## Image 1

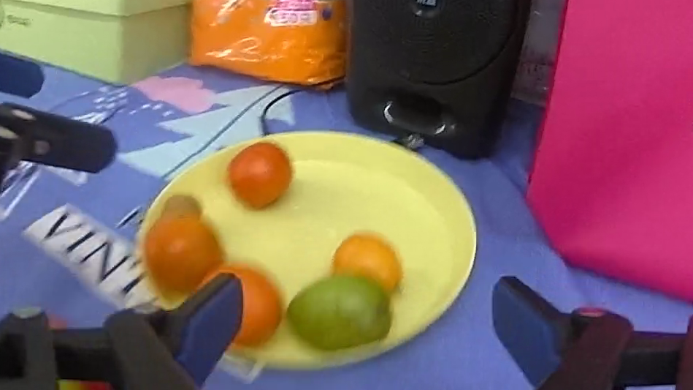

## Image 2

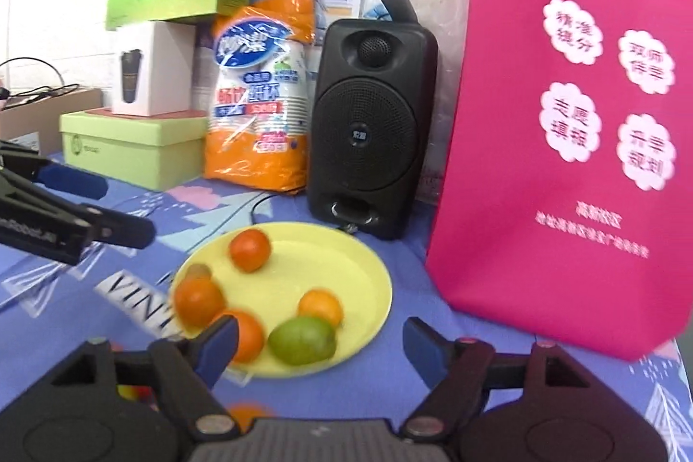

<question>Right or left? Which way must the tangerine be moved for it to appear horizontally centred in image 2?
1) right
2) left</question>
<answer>1)</answer>
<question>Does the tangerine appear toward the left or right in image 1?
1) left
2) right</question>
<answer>1)</answer>
